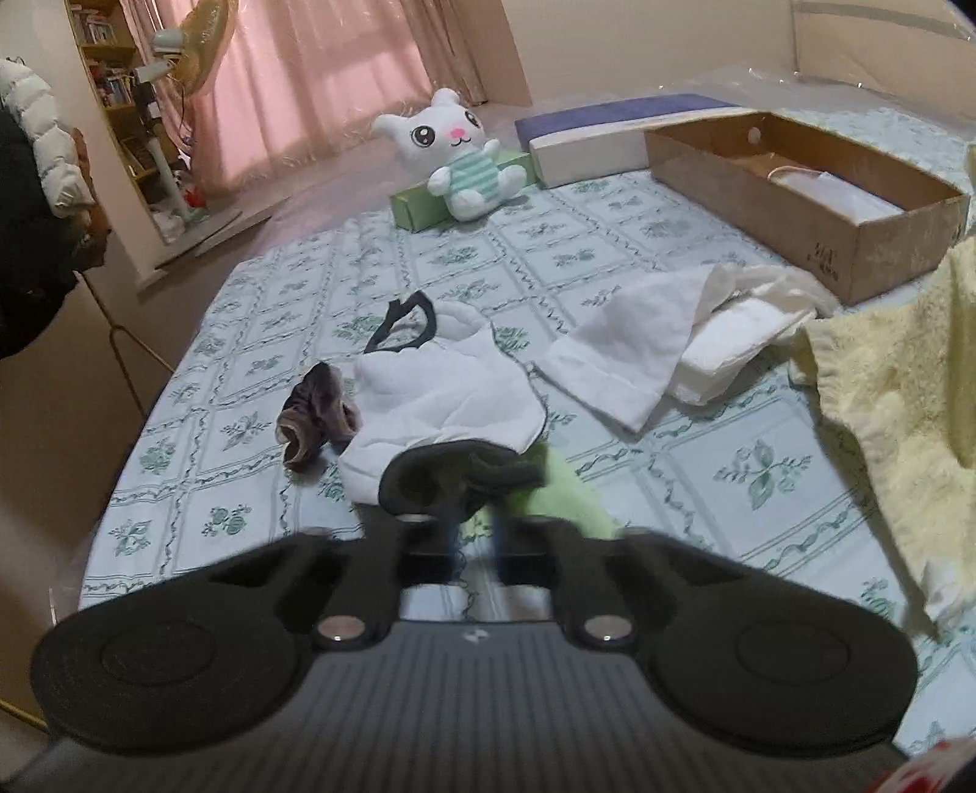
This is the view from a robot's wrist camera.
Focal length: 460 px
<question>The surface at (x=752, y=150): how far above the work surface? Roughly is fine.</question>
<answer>2 cm</answer>
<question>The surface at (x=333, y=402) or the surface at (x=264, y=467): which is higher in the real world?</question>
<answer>the surface at (x=333, y=402)</answer>
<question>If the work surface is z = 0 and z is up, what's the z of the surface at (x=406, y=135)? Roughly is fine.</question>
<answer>12 cm</answer>
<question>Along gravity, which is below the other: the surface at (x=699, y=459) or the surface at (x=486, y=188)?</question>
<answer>the surface at (x=699, y=459)</answer>
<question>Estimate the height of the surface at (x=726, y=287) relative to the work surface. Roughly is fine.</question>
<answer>4 cm</answer>
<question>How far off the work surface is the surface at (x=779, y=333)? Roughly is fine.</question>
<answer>2 cm</answer>
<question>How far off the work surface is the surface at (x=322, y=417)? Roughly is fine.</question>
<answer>3 cm</answer>
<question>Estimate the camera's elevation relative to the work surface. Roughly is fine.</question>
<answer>18 cm</answer>
